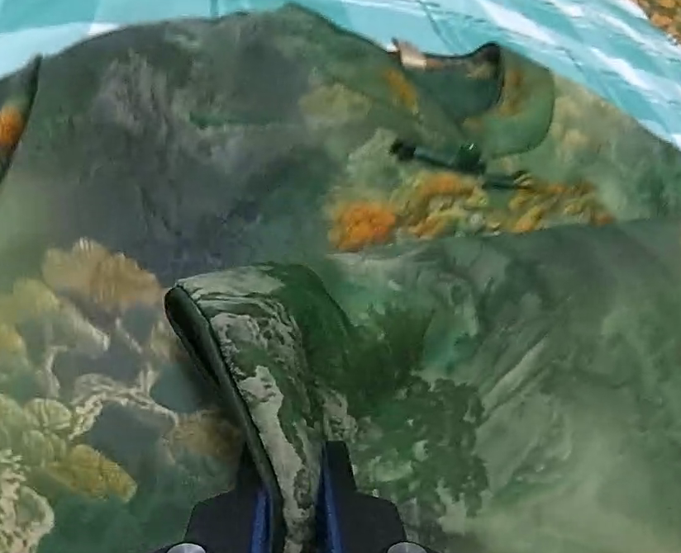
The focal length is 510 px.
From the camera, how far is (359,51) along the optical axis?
22.3 cm

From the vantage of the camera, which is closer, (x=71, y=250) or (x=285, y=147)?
(x=71, y=250)

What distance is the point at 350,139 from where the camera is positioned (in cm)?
19.1

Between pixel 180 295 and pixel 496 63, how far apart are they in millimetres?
252

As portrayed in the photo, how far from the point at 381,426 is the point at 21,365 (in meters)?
0.09

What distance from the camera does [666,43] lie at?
0.70 meters

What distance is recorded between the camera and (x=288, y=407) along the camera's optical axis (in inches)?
3.97

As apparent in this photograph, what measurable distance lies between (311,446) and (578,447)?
77 mm

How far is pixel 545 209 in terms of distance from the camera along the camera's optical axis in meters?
0.21

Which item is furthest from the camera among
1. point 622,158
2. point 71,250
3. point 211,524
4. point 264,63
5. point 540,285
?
point 622,158

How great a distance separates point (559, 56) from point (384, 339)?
1.379 feet

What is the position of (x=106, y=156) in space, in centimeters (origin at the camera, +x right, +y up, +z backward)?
(-7.4, 4.0, -14.8)

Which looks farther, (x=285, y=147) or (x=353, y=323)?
(x=285, y=147)

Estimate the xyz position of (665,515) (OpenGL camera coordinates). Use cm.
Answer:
(9.9, -6.7, -11.6)

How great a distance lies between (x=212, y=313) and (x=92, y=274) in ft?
0.14

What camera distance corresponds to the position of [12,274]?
11.7 centimetres

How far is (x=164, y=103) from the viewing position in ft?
0.55

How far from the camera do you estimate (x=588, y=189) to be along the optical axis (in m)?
0.22

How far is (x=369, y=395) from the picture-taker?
0.12m

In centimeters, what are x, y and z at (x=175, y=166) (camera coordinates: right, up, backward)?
(-5.2, 3.7, -15.6)

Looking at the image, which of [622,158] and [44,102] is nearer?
[44,102]

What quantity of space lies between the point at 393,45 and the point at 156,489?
0.982 feet

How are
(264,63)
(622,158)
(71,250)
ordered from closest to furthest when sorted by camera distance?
(71,250) → (264,63) → (622,158)
